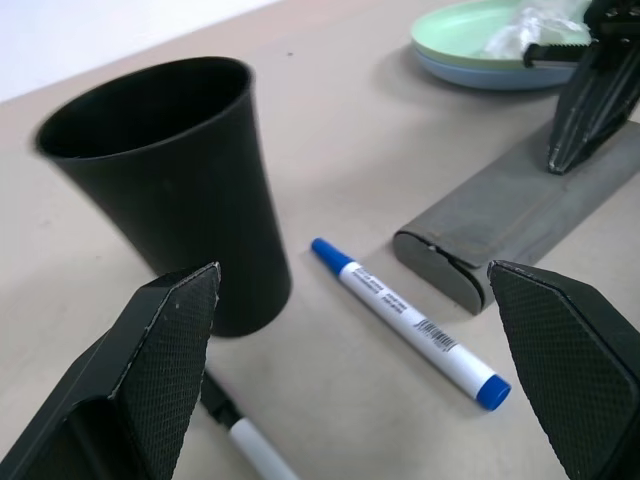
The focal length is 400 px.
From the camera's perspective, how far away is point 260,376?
18.6 centimetres

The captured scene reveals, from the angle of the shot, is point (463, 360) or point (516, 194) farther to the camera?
point (516, 194)

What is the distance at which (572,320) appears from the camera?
6.9cm

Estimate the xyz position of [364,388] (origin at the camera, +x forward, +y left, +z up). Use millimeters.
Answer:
(176, -20, -66)

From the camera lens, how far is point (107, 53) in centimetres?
56.1

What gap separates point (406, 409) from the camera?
0.166 meters

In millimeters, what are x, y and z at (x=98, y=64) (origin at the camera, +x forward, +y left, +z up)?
(562, 321, 257)

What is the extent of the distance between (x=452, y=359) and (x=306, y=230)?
124mm

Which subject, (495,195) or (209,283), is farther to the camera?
(495,195)

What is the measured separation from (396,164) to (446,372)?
166 mm

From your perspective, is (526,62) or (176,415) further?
(526,62)

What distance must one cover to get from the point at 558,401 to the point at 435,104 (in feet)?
1.016

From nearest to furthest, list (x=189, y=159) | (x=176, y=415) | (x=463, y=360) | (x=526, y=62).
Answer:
(x=176, y=415) → (x=189, y=159) → (x=463, y=360) → (x=526, y=62)

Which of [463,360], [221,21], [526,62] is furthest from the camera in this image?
[221,21]

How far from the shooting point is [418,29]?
1.281 ft

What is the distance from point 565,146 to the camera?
0.209 metres

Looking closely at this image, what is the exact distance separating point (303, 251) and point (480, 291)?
105 mm

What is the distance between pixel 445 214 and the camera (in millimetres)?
207

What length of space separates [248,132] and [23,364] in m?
0.183

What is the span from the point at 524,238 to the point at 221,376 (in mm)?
162

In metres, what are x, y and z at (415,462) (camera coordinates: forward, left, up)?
(0.150, -0.037, -0.085)

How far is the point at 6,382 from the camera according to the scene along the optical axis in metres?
0.204

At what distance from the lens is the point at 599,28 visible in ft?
0.693
